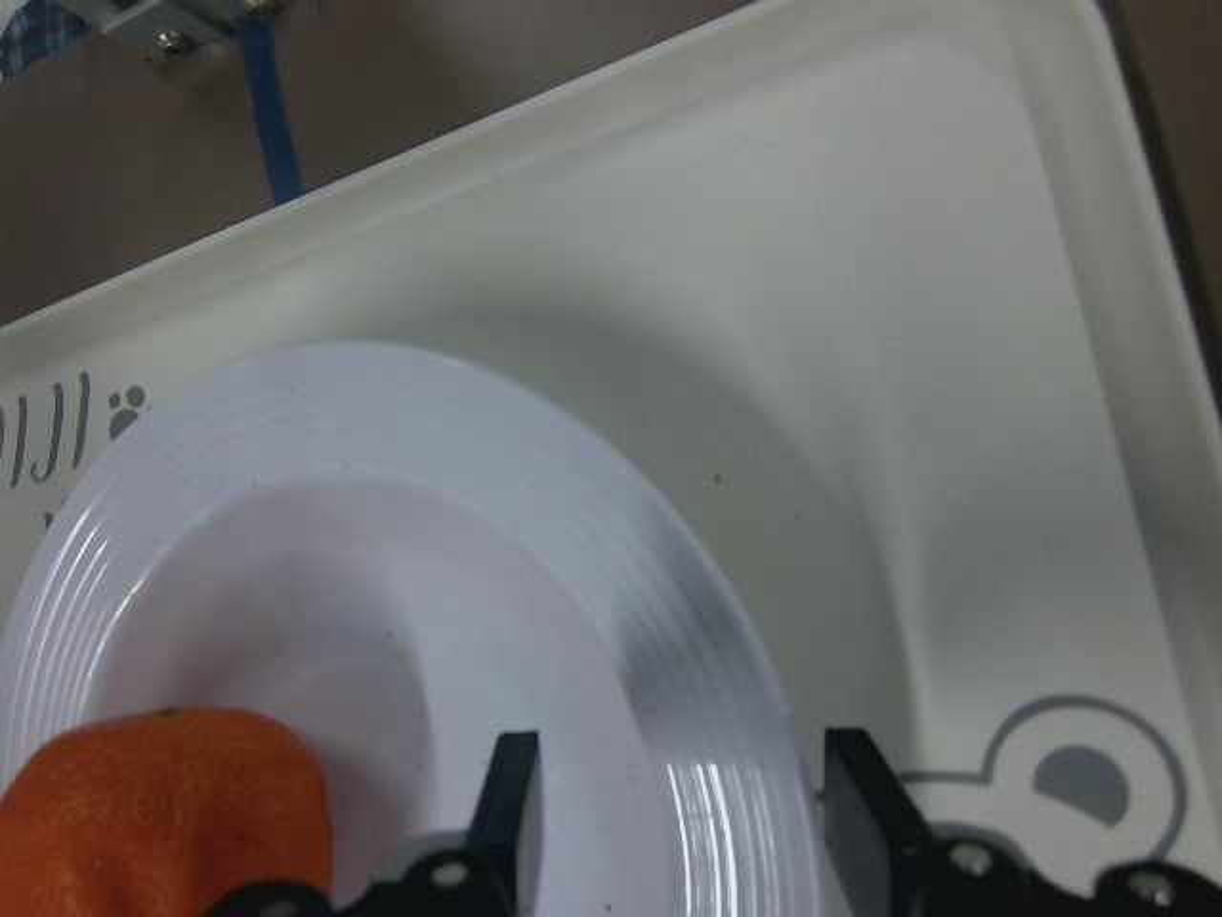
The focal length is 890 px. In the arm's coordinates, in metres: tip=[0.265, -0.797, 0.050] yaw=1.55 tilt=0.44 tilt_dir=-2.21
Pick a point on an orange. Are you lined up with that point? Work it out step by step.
Orange: at (149, 812)
Where the gripper would land: (722, 749)
Error right in the picture ≈ -0.108 m
Error up in the picture ≈ -0.009 m
Picture right, in the arm's axes = (cos(yaw), sin(yaw)) = (cos(1.55), sin(1.55)) = (0.021, 1.000)
Picture up, in the arm's axes = (-sin(yaw), cos(yaw)) = (-1.000, 0.021)
Move = error right * picture right + error up * picture up = -0.108 * (0.021, 1.000) + (-0.009) * (-1.000, 0.021) = (0.007, -0.108) m
Target = tip + move = (0.265, -0.797) + (0.007, -0.108) = (0.272, -0.905) m
Length of the move = sqrt(0.007^2 + (-0.108)^2) = 0.108 m
Lined up (within 0.02 m)? 0.108 >= 0.02, so no
